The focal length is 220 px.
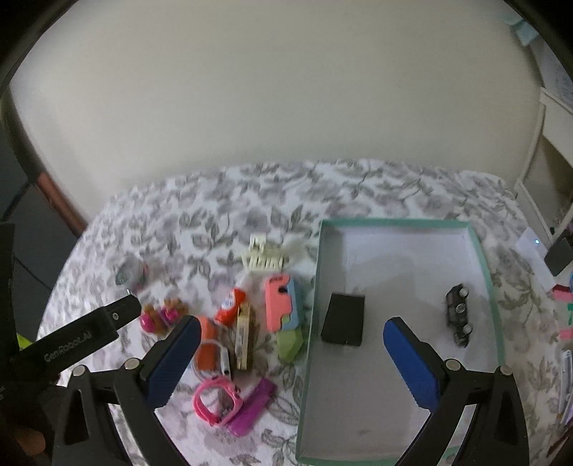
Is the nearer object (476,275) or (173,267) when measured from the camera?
(476,275)

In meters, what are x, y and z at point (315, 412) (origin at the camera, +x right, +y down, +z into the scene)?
(0.026, 0.166, 0.184)

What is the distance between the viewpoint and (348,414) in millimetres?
177

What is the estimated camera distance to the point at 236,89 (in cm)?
36.1

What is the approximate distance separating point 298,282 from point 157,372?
0.232 meters

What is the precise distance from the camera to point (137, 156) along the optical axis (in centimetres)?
53.3

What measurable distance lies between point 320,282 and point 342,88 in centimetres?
35.7

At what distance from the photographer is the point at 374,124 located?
36.5cm

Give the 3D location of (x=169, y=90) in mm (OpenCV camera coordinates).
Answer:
(-293, -394, 366)

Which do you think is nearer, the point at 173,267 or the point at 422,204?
the point at 422,204

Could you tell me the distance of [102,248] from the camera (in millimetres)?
441

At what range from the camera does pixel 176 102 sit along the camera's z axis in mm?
392

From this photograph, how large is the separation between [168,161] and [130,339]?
1.629 ft

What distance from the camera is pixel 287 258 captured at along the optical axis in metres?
0.310

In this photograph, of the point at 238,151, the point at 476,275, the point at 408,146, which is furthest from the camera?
the point at 238,151

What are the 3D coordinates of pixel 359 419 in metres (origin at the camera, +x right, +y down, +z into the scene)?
(0.070, 0.171, 0.171)

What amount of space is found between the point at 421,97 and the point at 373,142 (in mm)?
151

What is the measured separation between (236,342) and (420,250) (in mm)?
267

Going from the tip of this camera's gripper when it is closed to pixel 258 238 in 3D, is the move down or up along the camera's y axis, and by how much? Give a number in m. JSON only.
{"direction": "up", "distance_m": 0.055}

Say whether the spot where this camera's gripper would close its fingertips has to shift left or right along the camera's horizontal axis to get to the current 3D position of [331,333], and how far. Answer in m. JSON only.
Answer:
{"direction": "right", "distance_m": 0.040}

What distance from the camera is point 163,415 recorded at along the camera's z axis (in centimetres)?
19.7

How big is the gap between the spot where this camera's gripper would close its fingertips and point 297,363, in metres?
0.129

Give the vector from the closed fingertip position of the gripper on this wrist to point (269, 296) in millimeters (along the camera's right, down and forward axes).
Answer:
(-27, 15, 130)

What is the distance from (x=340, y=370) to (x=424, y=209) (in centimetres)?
28.0

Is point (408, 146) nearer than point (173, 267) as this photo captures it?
No

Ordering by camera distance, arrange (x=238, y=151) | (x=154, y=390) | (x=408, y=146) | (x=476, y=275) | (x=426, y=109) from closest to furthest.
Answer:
(x=154, y=390) → (x=476, y=275) → (x=426, y=109) → (x=408, y=146) → (x=238, y=151)

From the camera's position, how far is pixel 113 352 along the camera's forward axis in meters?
0.259
